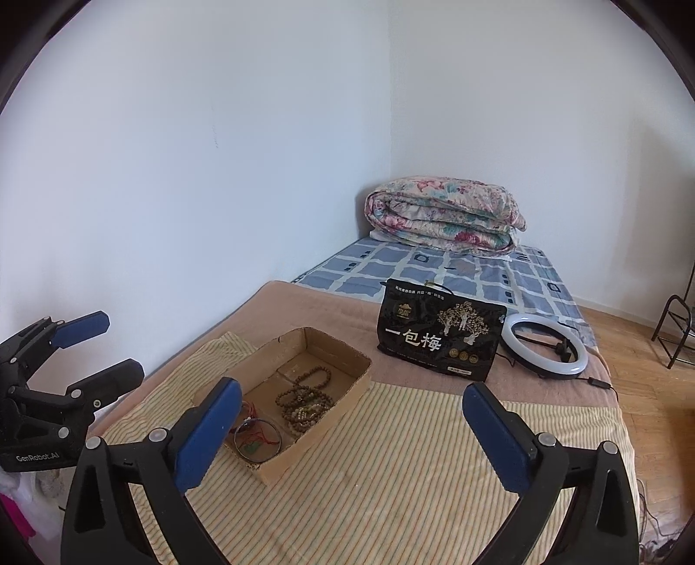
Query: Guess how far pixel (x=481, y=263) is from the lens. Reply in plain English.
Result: Looks like 1.042 m.
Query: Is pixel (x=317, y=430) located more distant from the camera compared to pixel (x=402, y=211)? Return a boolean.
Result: false
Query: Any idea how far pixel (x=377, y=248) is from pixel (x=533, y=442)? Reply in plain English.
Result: That's roughly 1.155 m.
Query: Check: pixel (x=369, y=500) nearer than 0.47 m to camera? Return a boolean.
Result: true
